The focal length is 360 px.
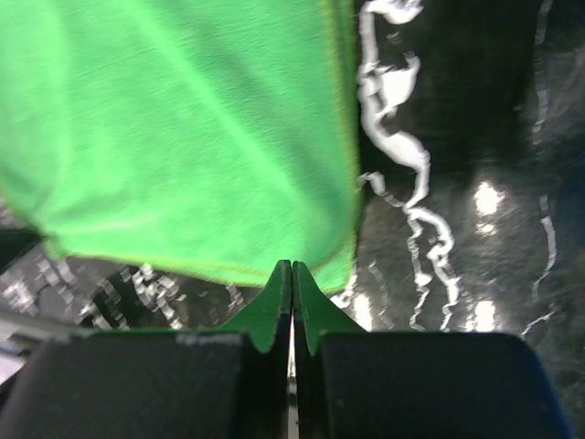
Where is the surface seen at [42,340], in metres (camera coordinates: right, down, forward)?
(-0.333, 0.154, 0.464)

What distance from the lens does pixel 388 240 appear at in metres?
0.184

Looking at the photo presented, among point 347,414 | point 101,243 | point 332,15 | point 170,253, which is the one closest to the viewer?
point 347,414

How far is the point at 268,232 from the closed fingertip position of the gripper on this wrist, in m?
0.060

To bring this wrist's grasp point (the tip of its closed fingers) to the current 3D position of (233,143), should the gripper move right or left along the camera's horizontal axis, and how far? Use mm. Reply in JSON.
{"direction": "left", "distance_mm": 31}

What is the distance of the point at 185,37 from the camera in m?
0.171

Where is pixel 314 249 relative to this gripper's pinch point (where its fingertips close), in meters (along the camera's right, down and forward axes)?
(0.012, -0.005, 0.050)

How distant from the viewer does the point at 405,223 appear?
0.175 metres

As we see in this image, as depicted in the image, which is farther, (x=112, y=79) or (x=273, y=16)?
(x=112, y=79)

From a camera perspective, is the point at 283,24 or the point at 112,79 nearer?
the point at 283,24

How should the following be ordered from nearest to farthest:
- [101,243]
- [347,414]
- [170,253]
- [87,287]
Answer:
[347,414]
[170,253]
[101,243]
[87,287]

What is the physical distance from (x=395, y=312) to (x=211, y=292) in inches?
5.34

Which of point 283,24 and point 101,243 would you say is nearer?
point 283,24

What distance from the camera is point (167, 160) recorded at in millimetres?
214

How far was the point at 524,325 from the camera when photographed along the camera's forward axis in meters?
0.176

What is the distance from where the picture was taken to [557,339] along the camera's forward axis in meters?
0.172

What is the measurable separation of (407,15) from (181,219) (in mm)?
172

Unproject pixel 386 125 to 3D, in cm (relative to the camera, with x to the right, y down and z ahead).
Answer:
(3.9, -4.3, 15.6)

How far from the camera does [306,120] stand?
165 mm

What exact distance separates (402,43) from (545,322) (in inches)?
5.71

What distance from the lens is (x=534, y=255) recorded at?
0.516ft

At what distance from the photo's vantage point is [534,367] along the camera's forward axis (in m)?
0.032

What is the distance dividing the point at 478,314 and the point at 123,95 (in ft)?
0.748

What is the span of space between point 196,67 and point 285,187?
7.4 cm

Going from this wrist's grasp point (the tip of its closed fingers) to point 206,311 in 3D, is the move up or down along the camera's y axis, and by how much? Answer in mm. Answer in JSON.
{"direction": "down", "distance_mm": 50}

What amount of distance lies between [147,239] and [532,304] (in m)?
0.238

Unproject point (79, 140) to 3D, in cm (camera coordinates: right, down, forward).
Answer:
(-14.6, -5.6, 23.8)
